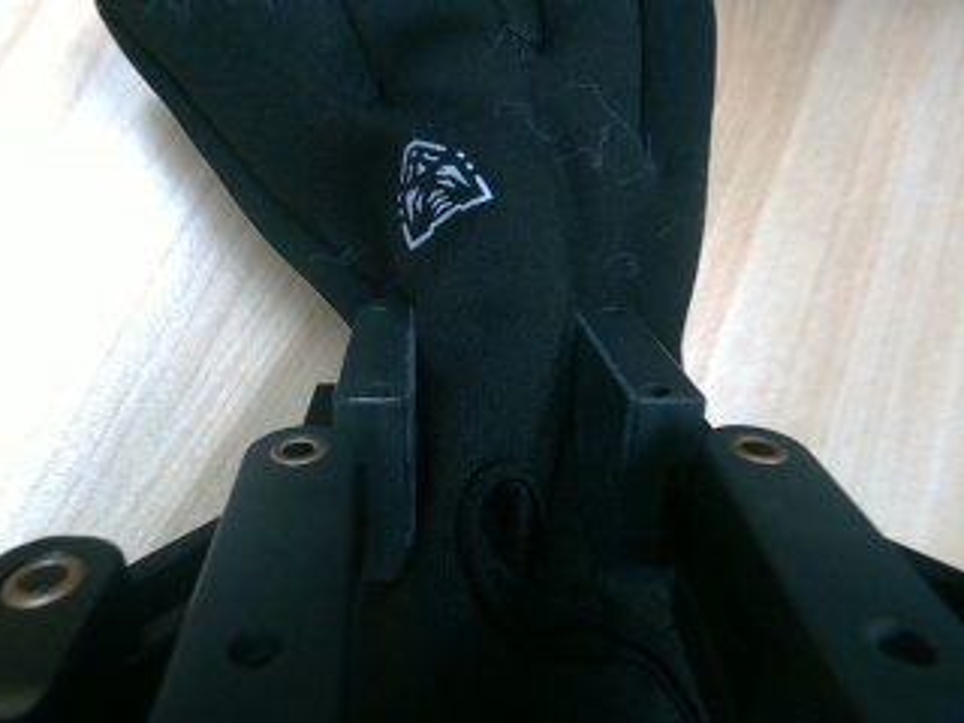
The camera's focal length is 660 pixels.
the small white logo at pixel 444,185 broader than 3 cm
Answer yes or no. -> no
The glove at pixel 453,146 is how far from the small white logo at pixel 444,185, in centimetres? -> around 0.7 cm
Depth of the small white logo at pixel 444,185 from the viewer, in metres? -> around 0.101 m
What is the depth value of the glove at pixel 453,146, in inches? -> around 4.0 in
